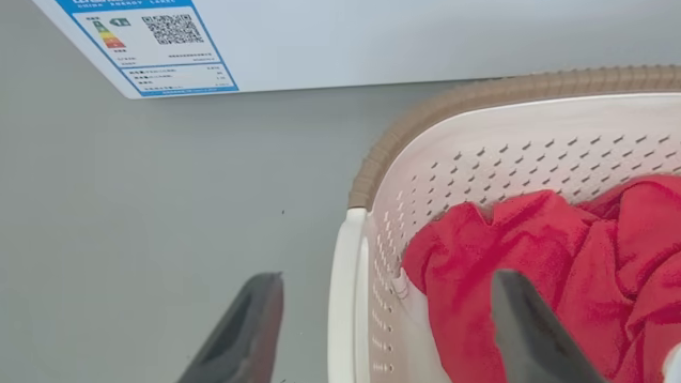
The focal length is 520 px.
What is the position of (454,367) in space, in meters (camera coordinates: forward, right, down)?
(0.303, 0.068, 0.106)

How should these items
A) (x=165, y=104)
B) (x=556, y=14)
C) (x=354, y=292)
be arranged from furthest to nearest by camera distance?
(x=165, y=104), (x=556, y=14), (x=354, y=292)

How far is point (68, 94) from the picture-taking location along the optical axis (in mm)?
401

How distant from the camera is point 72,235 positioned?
0.367 m

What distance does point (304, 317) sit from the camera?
0.337m

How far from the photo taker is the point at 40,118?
0.396 metres

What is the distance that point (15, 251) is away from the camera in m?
0.366

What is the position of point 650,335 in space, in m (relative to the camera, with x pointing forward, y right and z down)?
(0.248, 0.158, 0.073)

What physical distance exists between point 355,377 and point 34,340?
250 mm

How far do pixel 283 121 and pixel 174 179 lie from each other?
85 mm

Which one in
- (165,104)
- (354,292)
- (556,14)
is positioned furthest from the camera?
(165,104)

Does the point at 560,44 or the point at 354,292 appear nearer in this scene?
the point at 354,292

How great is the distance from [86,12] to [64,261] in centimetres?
16.4

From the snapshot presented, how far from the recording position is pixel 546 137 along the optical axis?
0.874 feet

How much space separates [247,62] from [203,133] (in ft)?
0.239

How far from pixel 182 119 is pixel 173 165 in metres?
0.035

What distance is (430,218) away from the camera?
331mm

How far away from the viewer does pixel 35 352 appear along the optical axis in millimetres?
344

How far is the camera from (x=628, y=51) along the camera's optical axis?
329 millimetres

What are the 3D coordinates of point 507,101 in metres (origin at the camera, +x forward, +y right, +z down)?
(0.239, 0.076, -0.041)

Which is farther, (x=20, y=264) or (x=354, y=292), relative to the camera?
(x=20, y=264)

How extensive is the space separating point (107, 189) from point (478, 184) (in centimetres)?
24.9

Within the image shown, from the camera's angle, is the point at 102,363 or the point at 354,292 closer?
the point at 354,292
